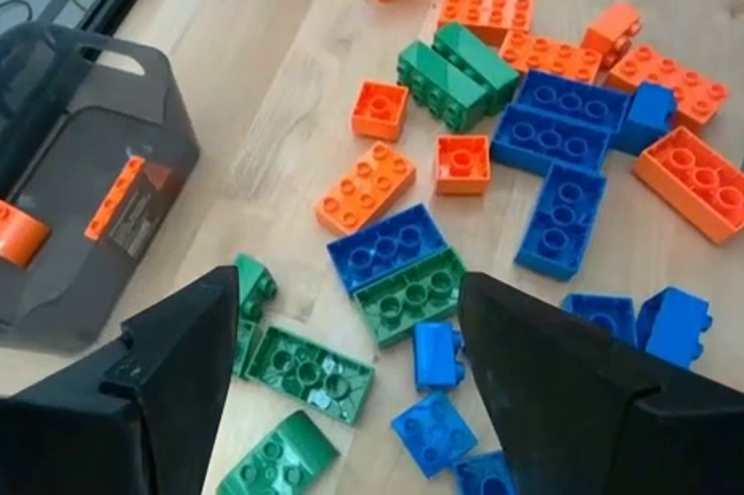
<question>If the arm adds an item to the left end of the row formed by the green block at (414, 295) and the orange brick at (688, 173), which one does it go next to, the green block at (414, 295) or the orange brick at (688, 173)?</question>
<answer>the green block</answer>
<question>Is a rightward sweep from the image centre the one that risks meeting the orange brick at (688, 173)?</question>
<answer>yes</answer>
<question>Is it wrong to say that the green studded plastic brick at (295, 366) sits right of the green block at (414, 295) from the camera's point of view?</question>
<answer>yes</answer>
